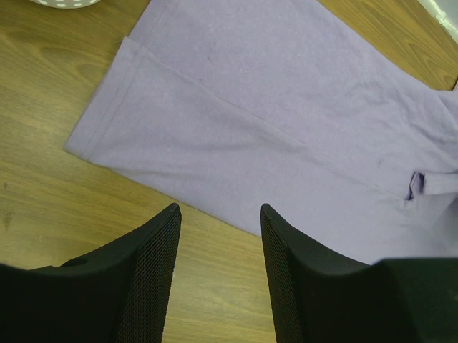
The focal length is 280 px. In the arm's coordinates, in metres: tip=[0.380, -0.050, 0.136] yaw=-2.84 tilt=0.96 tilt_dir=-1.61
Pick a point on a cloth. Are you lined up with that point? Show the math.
Cloth: at (234, 106)
Going straight down, the gripper lands at: (168, 195)
Error right in the picture ≈ 0.066 m
Error up in the picture ≈ 0.087 m
Picture right, in the arm's axes = (cos(yaw), sin(yaw)) = (cos(-2.84), sin(-2.84)) = (-0.955, -0.297)
Picture up, in the arm's axes = (-sin(yaw), cos(yaw)) = (0.297, -0.955)
Move = error right × picture right + error up × picture up = 0.066 × (-0.955, -0.297) + 0.087 × (0.297, -0.955) = (-0.037, -0.103) m
New position = tip + move = (0.380, -0.050) + (-0.037, -0.103) = (0.343, -0.153) m
Length of the move = √((-0.037)² + (-0.103)²) = 0.109 m
Lined up (within 0.02 m)? 0.109 ≥ 0.02, so no
